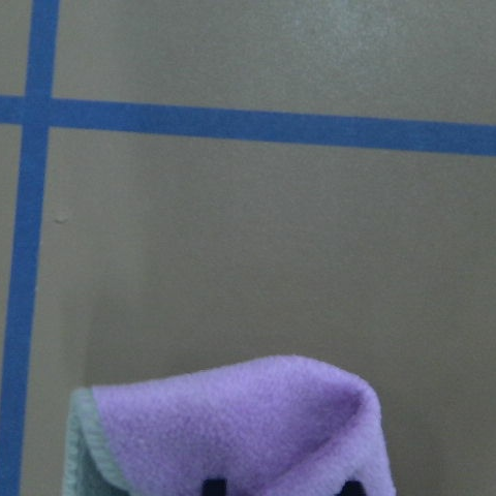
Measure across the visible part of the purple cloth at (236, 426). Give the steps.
Physical size ≈ 8.6 cm
Opposite edges: (102, 426), (380, 426)
Size in pixels = 380 - 102 = 278 px
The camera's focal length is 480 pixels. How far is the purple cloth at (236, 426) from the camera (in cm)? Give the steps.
Distance from the camera = focal length * physical size / size in pixels = 480 * 8.6 / 278 = 14.8 cm
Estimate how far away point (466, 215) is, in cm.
15.7
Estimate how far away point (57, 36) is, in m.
0.169
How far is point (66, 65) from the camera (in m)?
0.169
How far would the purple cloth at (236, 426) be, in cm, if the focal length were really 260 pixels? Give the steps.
Distance from the camera = focal length * physical size / size in pixels = 260 * 8.6 / 278 = 8.0 cm
